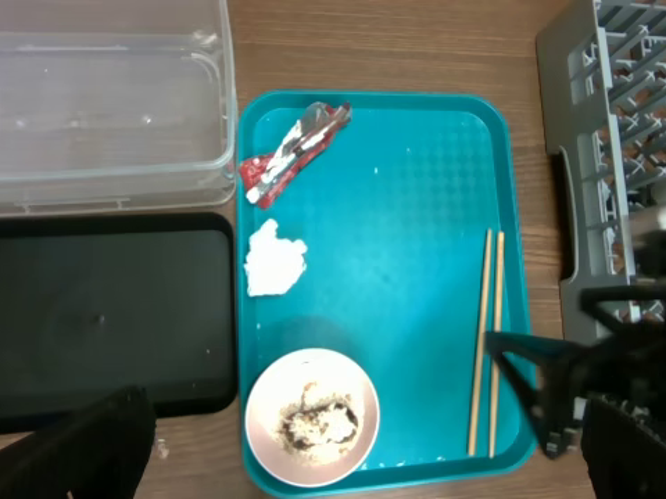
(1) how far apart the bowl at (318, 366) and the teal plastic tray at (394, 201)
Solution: My estimate is 7.6 inches.
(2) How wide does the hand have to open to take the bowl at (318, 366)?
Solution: 4.7 inches wide.
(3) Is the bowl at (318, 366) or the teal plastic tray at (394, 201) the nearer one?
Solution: Pretty sure it's the bowl.
